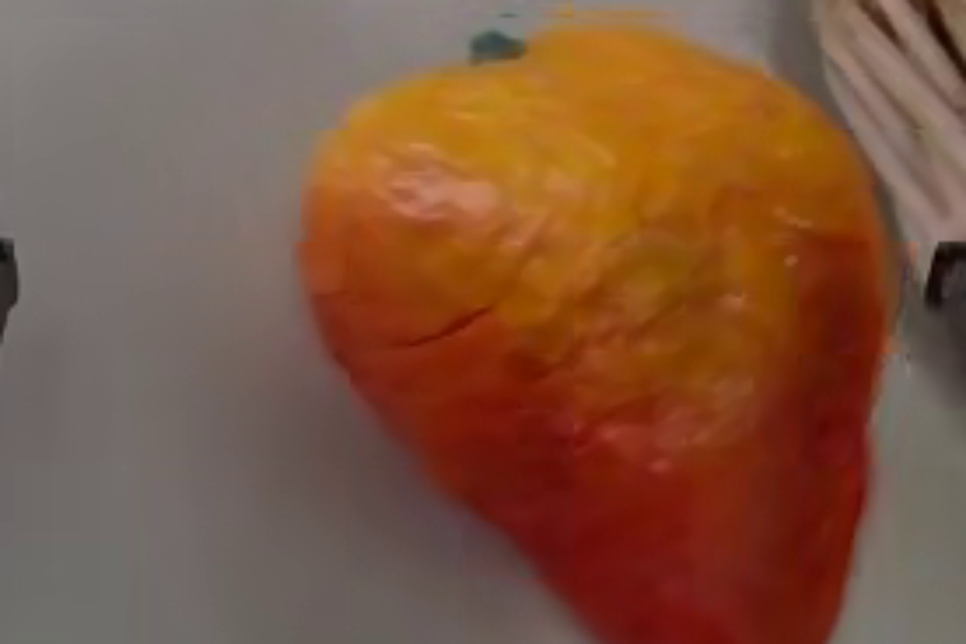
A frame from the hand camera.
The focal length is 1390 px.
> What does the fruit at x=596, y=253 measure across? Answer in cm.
6.4 cm
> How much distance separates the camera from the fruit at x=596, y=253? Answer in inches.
4.9 in
